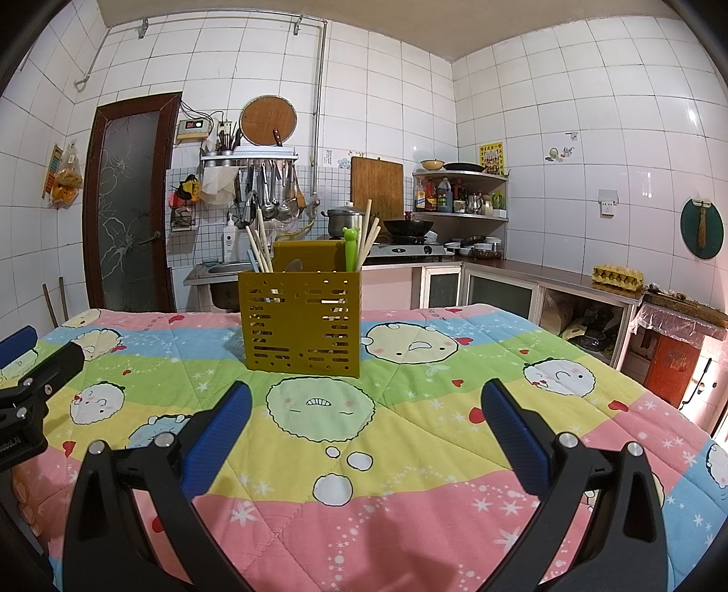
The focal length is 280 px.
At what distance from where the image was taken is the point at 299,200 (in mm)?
1610

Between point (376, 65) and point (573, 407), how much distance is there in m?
2.46

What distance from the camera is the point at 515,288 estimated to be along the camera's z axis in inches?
53.35

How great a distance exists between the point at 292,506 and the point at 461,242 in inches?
88.63

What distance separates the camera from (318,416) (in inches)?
10.06

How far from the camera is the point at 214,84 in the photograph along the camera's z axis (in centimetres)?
119.7

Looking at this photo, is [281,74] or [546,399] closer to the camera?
[546,399]

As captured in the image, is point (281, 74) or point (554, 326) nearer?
point (554, 326)

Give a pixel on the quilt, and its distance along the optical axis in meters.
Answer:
(409, 455), 0.205 meters

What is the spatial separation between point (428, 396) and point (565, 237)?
1856 millimetres

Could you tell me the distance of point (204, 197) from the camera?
128.0cm

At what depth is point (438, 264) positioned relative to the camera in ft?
5.21

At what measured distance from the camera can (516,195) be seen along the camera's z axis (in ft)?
5.92

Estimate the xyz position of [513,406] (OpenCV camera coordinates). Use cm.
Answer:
(5.1, 3.7, 8.2)

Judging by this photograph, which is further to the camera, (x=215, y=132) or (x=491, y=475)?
(x=215, y=132)

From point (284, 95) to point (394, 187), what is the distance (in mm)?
1049

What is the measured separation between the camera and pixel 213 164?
1296 millimetres

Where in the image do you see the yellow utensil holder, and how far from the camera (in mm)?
(302, 319), 330 mm

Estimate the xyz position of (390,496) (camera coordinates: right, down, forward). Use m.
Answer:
(0.018, 0.140, 0.164)
